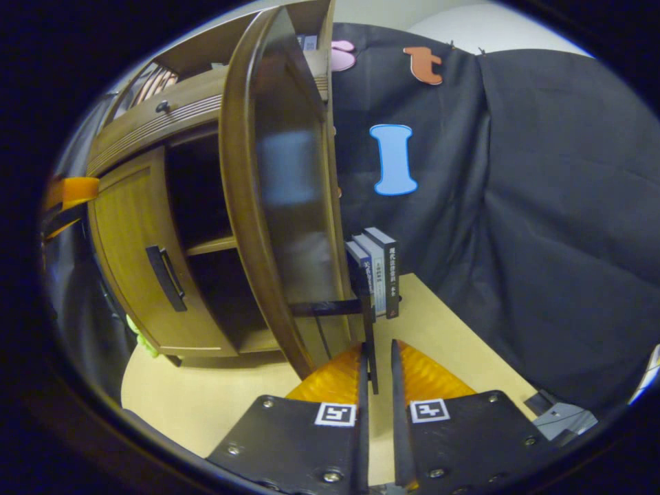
camera-to-point at <356, 99> distance: 610 millimetres.
camera-to-point at <552, 172> distance: 392 millimetres.
camera-to-point at <401, 119> distance: 651 millimetres.
camera-to-point at <557, 229> distance: 411 millimetres.
camera-to-point at <344, 196> distance: 724 millimetres.
camera-to-point at <512, 240> distance: 625 millimetres.
